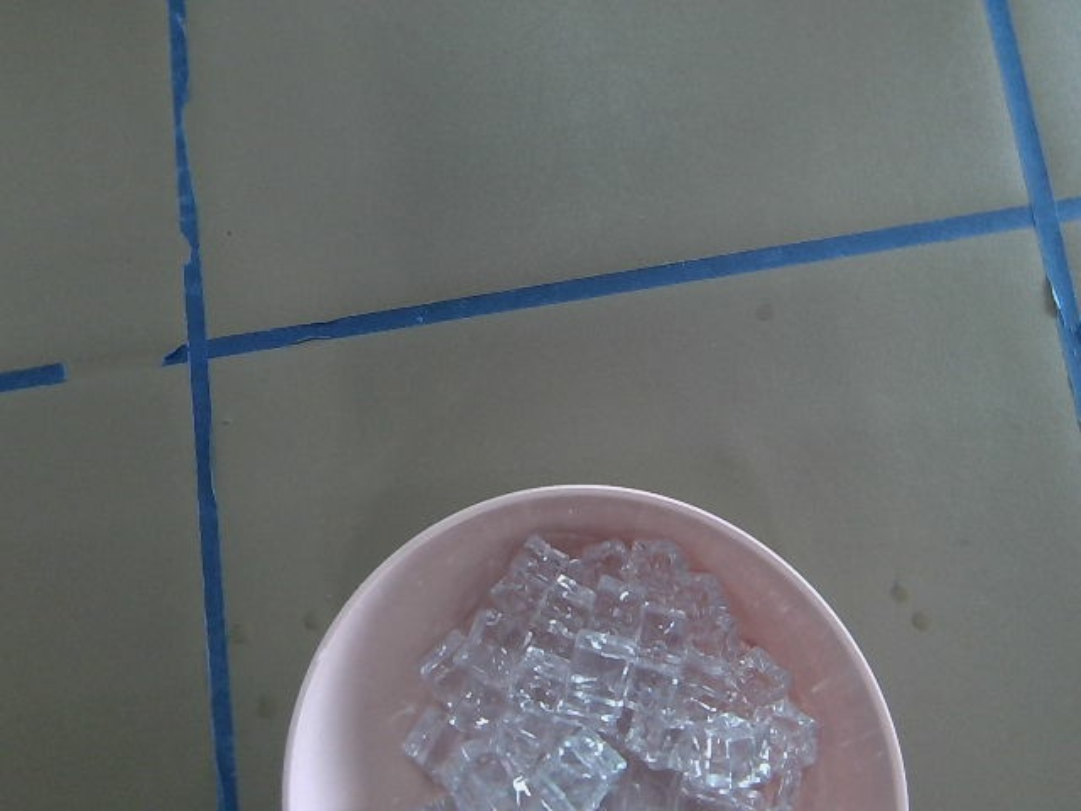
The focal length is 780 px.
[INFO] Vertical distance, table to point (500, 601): 4 centimetres
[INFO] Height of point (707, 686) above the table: 4 centimetres
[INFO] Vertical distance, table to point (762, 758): 5 centimetres
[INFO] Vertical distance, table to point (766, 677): 4 centimetres
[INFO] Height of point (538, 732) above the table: 5 centimetres
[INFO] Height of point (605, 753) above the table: 5 centimetres
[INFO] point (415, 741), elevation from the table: 4 centimetres
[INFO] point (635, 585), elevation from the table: 5 centimetres
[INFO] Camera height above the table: 36 centimetres
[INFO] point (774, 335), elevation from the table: 0 centimetres
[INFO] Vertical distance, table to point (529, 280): 0 centimetres
